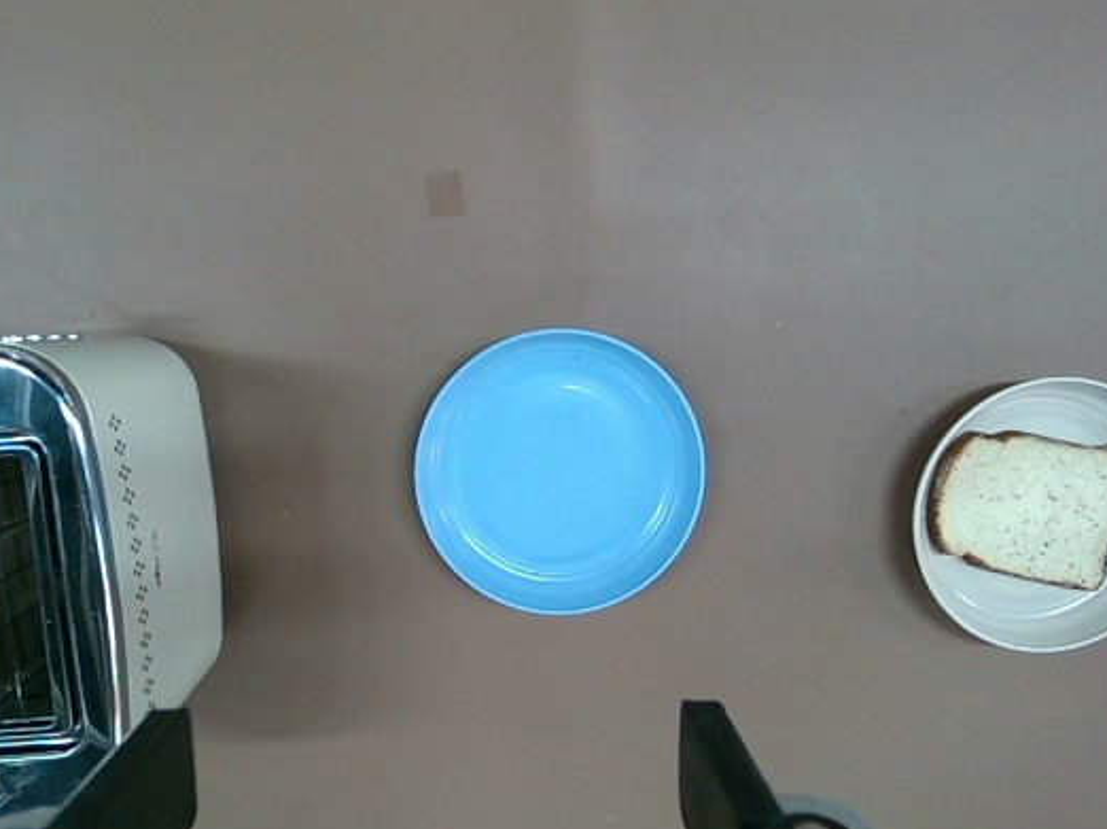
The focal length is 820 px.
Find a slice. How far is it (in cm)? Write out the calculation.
Position in the image: (1027, 507)
Edge pixels: (1013, 574), (1040, 437)
Size in the image = √((1040 − 1013)² + (574 − 437)²) = 140 px
Real size ≈ 9.9 cm
Distance from the camera = focal length × real size ÷ size in the image = 820 × 9.9 ÷ 140 = 58.0 cm
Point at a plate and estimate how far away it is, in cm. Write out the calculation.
Position in the image: (560, 450)
Edge pixels: (414, 471), (703, 471)
Size in the image = 703 − 414 = 289 px
Real size ≈ 19.9 cm
Distance from the camera = focal length × real size ÷ size in the image = 820 × 19.9 ÷ 289 = 56.5 cm
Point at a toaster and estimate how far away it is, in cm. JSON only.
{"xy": [51, 450], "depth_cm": 39.4}
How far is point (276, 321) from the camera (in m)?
0.568
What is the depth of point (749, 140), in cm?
56.2
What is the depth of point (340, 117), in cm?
55.3
